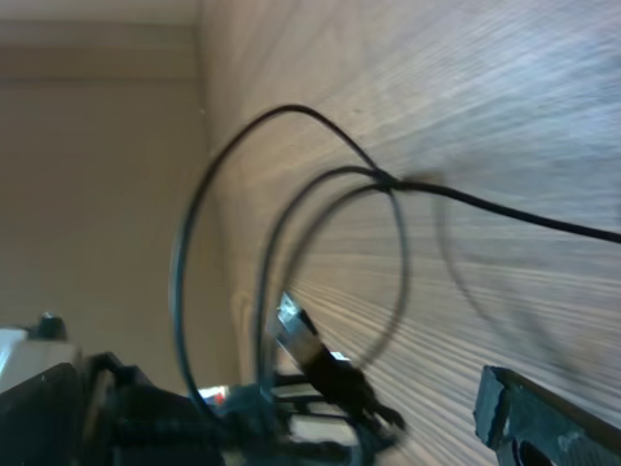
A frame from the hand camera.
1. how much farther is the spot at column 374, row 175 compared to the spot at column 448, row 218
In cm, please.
6.3 centimetres farther.
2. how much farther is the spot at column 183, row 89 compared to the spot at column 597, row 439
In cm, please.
80.0 centimetres farther.
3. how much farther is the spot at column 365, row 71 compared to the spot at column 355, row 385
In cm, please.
10.9 centimetres farther.
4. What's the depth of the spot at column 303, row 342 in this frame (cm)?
It's 18.8 centimetres away.
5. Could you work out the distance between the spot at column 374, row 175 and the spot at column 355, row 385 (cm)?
That's roughly 16.2 centimetres.
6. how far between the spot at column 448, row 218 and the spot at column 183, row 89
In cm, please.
The distance is about 77.2 centimetres.
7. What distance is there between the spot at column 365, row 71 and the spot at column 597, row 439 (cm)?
Somewhere around 27.1 centimetres.
